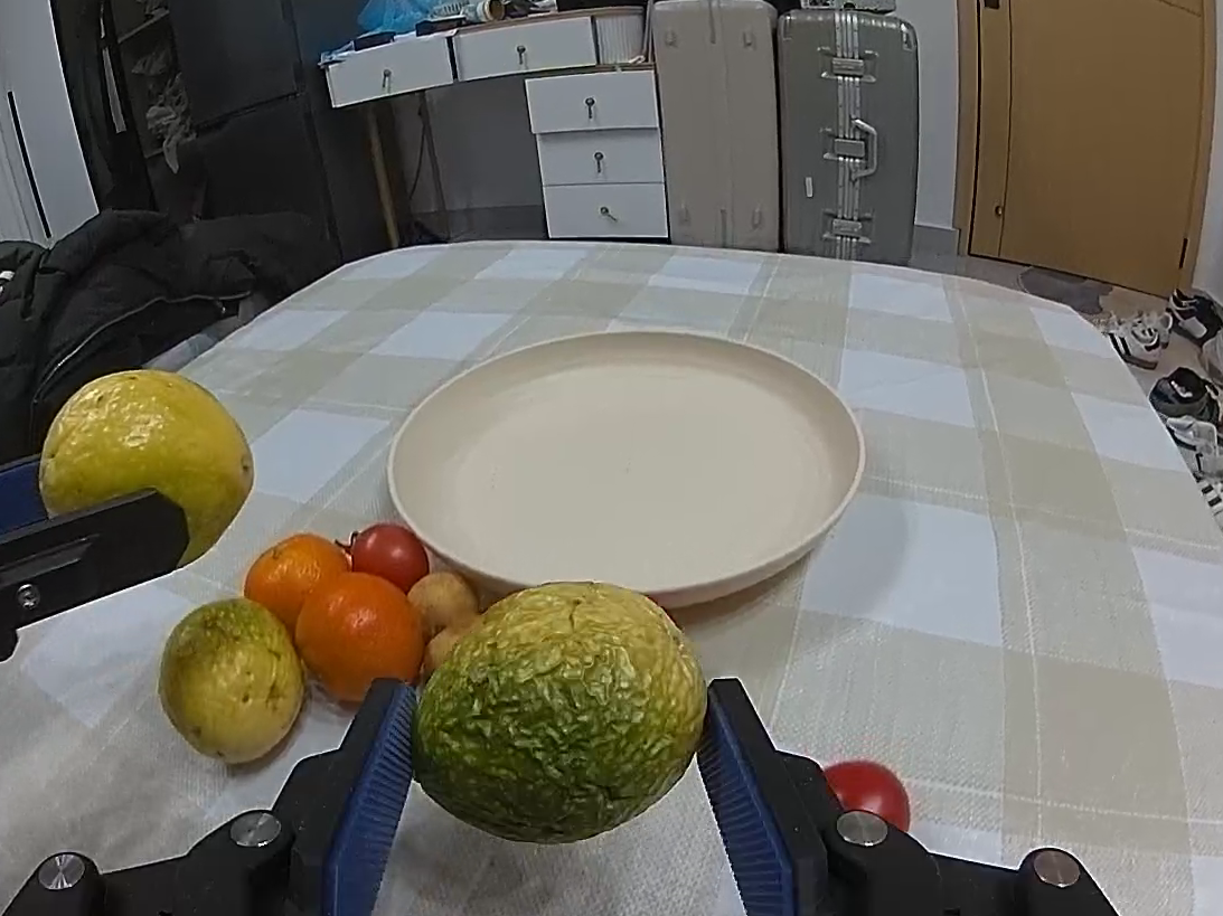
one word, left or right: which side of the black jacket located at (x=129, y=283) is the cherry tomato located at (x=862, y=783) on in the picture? right
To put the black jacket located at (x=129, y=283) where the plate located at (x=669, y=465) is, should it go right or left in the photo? right
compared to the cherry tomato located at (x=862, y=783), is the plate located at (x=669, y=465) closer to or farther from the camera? farther
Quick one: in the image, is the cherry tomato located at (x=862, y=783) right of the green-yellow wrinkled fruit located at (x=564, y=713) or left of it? right
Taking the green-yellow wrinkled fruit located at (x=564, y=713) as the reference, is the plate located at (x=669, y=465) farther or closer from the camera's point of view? farther
